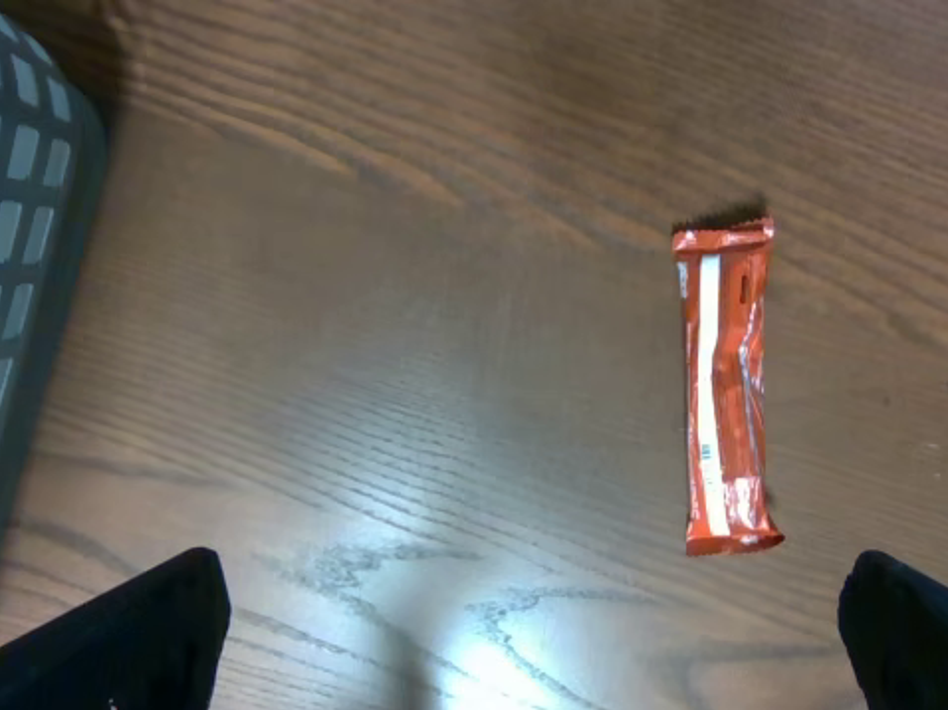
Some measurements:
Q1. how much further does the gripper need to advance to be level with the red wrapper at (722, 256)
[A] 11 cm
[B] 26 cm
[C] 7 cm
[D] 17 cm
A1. [B]

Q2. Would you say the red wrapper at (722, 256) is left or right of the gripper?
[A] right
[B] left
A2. [A]

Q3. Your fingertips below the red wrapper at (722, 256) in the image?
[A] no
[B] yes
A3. [B]

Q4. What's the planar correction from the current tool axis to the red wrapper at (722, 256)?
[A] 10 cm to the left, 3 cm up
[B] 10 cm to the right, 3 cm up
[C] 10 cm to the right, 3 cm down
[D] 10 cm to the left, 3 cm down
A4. [C]

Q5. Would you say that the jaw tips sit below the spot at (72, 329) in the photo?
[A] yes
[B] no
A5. [A]

